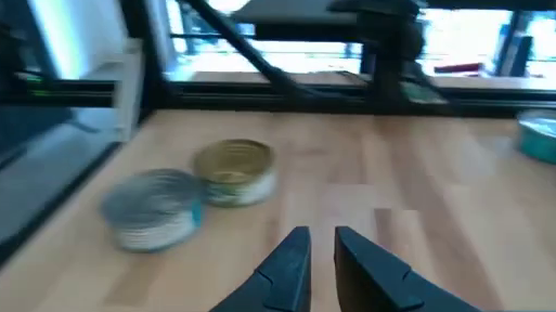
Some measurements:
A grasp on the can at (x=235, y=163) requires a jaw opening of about 0.076 meters.
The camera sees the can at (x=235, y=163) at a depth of 0.371 meters.
